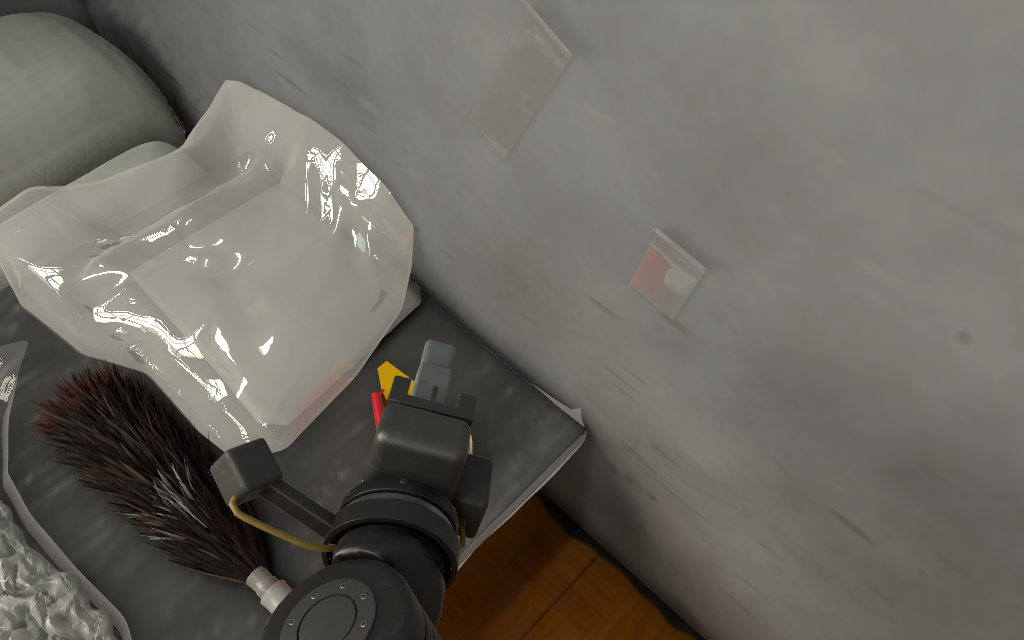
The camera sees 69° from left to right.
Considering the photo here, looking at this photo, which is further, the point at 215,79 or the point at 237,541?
the point at 215,79

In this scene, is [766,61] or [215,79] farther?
[215,79]

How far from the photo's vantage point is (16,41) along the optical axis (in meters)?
1.027

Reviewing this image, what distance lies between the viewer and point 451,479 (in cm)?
38.7

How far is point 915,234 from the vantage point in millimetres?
404

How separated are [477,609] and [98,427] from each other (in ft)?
1.629

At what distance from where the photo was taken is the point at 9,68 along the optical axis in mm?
1005

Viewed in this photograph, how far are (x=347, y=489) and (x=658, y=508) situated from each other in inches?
13.15

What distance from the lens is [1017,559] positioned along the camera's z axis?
49.0 cm

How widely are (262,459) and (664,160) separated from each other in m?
0.315

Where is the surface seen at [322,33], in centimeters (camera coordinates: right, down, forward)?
(-18.4, -27.8, 73.0)

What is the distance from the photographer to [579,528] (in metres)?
1.022

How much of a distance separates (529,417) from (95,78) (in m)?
0.779

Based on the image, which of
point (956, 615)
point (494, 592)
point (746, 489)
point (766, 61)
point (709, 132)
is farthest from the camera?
point (494, 592)

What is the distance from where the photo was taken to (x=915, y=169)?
382 millimetres

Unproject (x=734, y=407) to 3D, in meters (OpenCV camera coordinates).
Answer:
(0.181, 0.071, 0.613)

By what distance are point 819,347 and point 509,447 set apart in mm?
383

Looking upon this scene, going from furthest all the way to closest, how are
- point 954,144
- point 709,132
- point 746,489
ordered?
point 746,489 → point 709,132 → point 954,144

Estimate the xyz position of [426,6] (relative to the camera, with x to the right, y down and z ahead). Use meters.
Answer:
(-0.067, -0.245, 0.589)

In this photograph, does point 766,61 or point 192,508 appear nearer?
point 766,61

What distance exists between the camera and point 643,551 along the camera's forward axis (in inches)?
36.31

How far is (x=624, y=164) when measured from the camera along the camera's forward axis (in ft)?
1.753

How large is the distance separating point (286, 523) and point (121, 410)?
0.202 m
